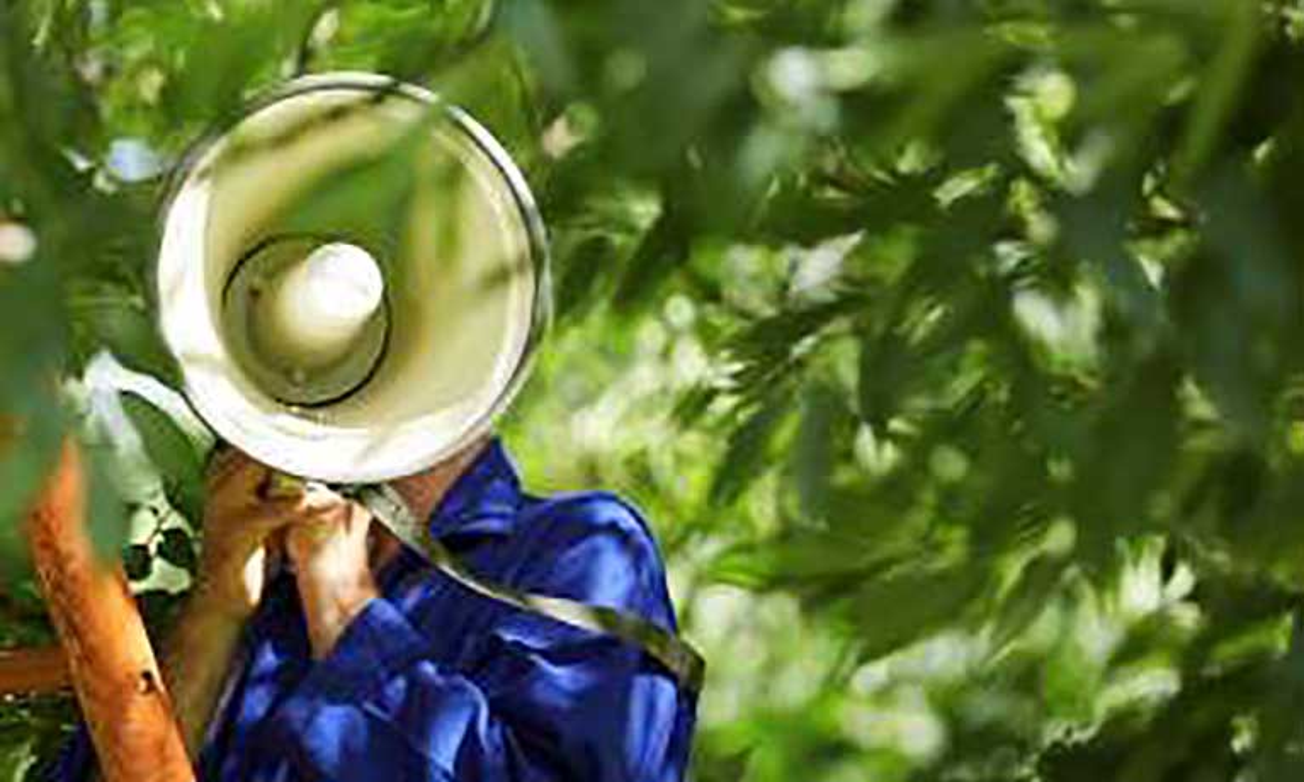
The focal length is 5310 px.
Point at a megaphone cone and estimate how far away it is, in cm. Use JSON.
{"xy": [351, 279], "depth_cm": 323.7}
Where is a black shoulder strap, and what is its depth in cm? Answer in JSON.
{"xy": [536, 604], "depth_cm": 330.9}
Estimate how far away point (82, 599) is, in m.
2.99
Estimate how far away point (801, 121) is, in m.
2.17
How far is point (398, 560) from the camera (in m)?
3.43
